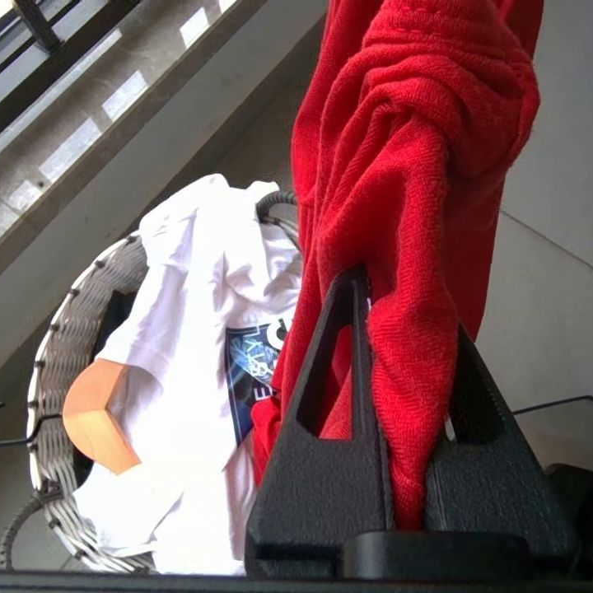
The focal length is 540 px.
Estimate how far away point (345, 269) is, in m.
0.12
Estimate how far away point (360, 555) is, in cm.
7.0
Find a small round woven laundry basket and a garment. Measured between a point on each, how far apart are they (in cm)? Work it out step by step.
Small round woven laundry basket: at (117, 270), depth ≈ 58.2 cm
Garment: at (198, 340), depth ≈ 54.2 cm
Gap across the image ≈ 12.3 cm
Depth gap = 58.2 − 54.2 = 4.0 cm
Total distance = √(gap across the image² + depth gap²) = √(12.3² + 4.0²) = 12.9 cm
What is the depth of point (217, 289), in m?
0.55
